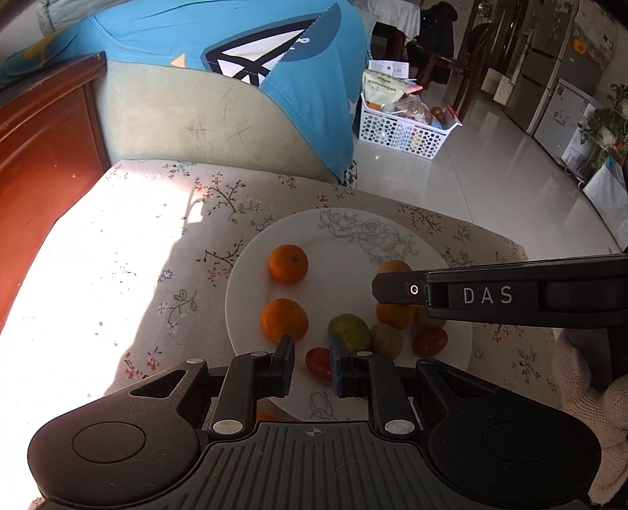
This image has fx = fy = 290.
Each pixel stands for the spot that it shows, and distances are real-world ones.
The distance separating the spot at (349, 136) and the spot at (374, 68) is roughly 113.5 centimetres.
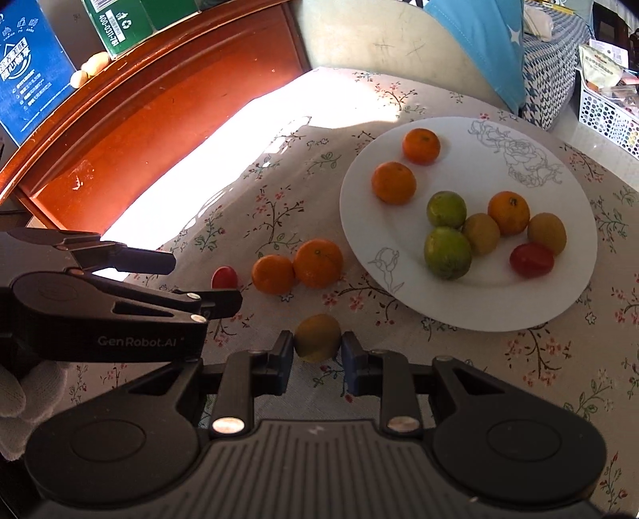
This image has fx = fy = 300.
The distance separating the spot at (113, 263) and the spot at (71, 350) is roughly 12.0 centimetres.
